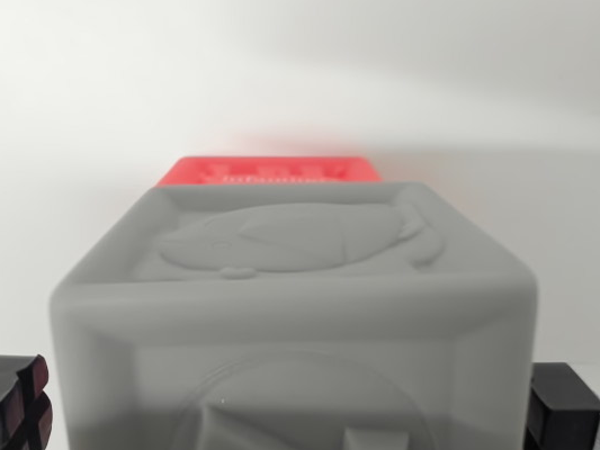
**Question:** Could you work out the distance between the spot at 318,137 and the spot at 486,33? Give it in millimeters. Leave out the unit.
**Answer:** 53

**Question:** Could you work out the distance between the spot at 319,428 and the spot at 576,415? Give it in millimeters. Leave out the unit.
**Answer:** 44

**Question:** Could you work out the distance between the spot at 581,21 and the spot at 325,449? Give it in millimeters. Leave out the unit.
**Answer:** 138

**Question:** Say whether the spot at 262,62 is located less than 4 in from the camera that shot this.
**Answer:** nope

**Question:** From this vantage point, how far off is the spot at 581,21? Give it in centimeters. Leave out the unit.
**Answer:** 15.5

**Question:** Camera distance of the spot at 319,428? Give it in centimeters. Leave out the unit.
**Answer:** 6.9

